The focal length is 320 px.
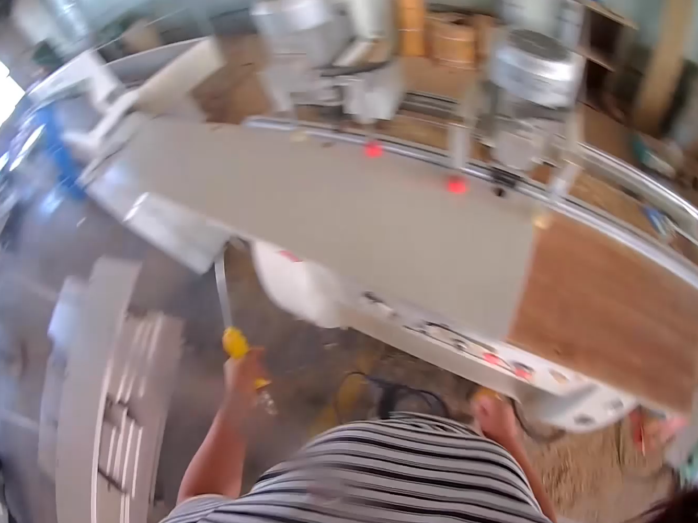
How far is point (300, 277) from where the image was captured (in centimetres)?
90.5

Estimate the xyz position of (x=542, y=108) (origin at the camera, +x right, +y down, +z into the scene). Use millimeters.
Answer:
(309, -243, 399)

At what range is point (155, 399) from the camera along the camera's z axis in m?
1.116

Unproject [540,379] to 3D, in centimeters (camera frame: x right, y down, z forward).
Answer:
(49.4, 29.7, 67.5)

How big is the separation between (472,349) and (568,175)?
0.473 meters

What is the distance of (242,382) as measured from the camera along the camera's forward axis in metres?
0.504

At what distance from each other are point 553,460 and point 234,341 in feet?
4.525

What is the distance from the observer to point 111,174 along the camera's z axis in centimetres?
122.4

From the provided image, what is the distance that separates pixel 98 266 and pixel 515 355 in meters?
1.686

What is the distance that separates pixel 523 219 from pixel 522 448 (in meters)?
1.046

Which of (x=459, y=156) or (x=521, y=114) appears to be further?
(x=459, y=156)

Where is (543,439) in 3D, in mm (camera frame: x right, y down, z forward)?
(855, 753, 1037)

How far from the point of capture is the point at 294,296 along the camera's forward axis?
3.148ft

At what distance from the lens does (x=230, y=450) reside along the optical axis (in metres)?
0.406

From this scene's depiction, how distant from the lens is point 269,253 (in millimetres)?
886

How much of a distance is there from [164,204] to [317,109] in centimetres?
83.2

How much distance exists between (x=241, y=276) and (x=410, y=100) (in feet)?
3.803

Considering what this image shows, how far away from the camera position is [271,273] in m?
0.928

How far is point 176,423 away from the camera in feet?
4.182
